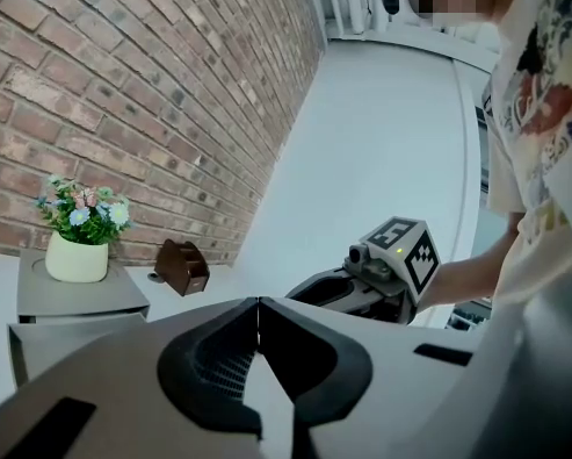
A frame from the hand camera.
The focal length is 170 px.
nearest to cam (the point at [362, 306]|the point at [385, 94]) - The point at [362, 306].
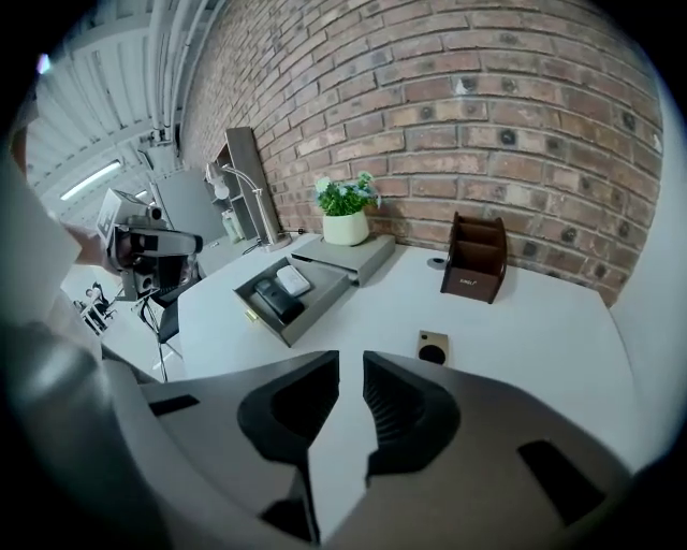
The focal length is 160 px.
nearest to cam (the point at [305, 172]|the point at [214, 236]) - The point at [305, 172].
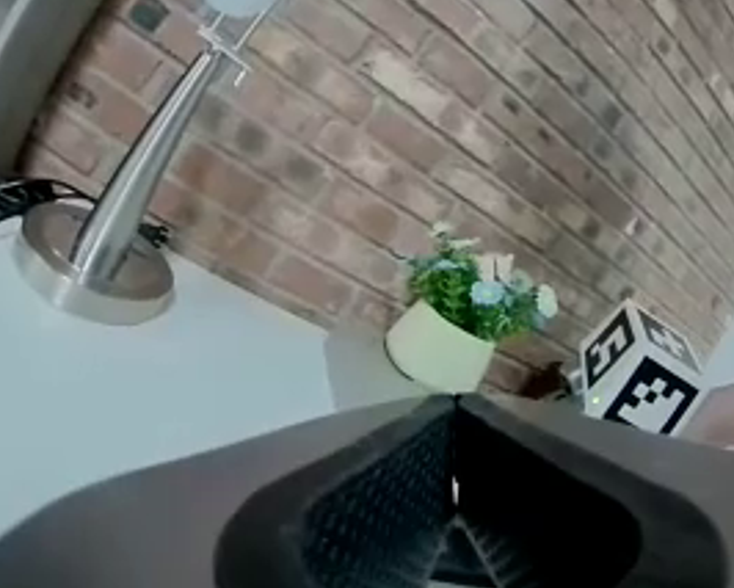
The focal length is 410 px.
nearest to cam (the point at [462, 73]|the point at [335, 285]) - The point at [462, 73].
